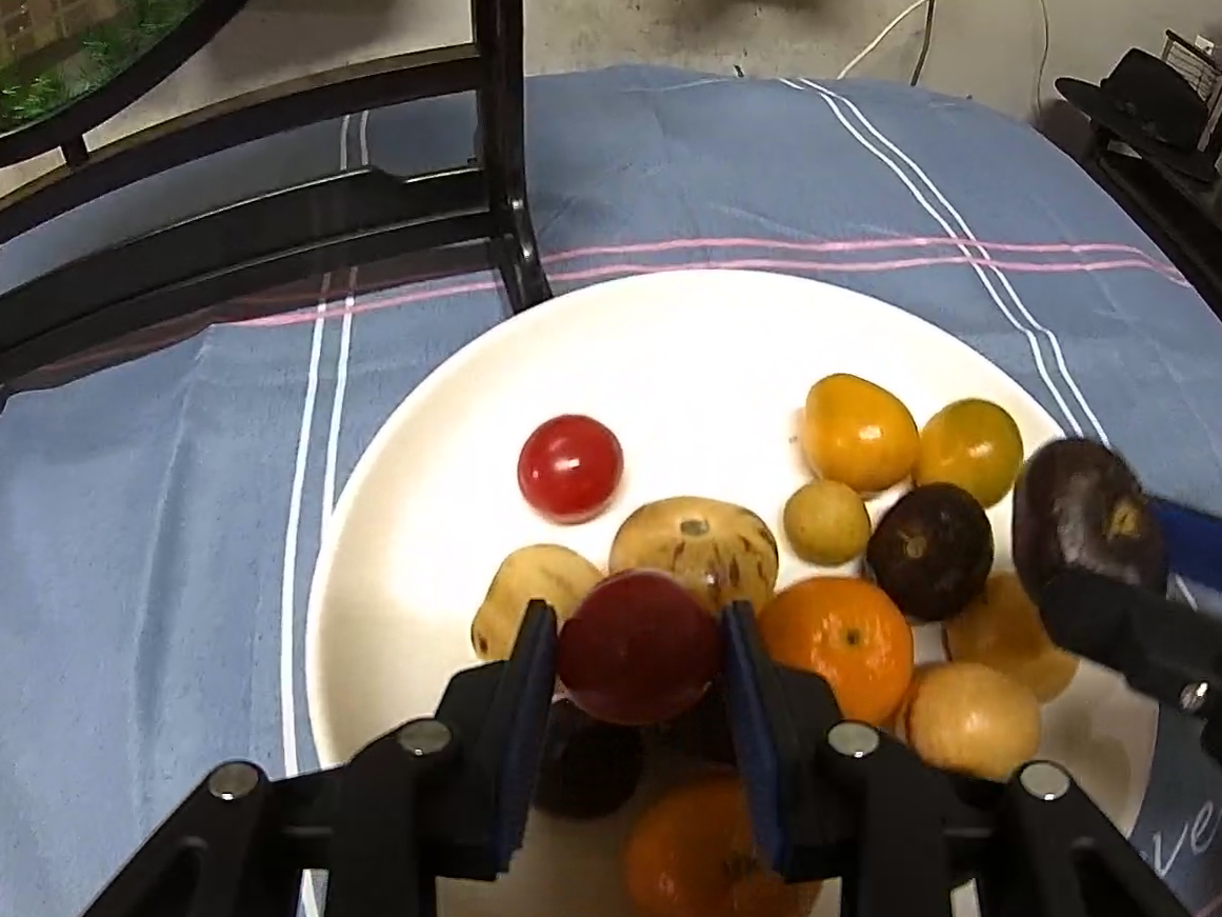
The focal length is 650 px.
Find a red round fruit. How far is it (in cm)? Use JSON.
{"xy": [568, 460], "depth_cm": 18.6}
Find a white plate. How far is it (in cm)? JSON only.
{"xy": [697, 370], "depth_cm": 22.8}
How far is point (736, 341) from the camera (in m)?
0.231
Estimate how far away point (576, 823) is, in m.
0.145
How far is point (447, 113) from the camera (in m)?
0.355
